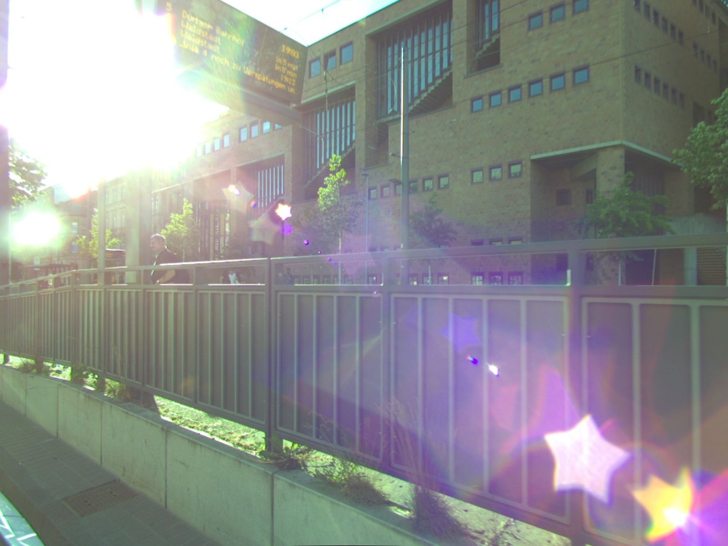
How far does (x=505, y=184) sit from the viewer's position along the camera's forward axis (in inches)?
1076

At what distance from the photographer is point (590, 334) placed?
10.4 m

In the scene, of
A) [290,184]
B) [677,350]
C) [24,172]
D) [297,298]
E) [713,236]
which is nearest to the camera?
[677,350]

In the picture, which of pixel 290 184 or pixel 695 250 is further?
pixel 290 184

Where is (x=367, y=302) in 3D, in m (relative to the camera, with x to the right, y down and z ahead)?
(0.13, 1.13, 18.00)

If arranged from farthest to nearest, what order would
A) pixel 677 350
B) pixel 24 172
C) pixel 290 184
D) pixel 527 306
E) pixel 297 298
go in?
pixel 290 184
pixel 297 298
pixel 527 306
pixel 24 172
pixel 677 350

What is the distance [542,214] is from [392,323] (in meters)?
17.8

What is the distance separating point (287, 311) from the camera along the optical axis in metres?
17.2

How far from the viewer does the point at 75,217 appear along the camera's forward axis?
7719 cm

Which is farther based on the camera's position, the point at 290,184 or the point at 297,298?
the point at 290,184

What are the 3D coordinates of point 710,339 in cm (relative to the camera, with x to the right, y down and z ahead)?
(672, 125, 904)

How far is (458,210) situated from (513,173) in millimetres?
4253

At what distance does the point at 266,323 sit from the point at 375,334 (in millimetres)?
4634

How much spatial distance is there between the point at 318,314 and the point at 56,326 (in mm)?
11541

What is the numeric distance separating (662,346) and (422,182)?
2293cm

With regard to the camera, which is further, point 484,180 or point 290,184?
point 290,184

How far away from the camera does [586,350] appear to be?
30.4 feet

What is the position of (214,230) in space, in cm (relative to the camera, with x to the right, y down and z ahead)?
(-1541, -422, 4603)

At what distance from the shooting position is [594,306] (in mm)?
12986

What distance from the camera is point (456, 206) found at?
29.4 metres

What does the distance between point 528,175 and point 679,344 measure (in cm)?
1871

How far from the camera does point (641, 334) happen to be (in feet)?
31.9

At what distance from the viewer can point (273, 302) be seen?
71.0ft
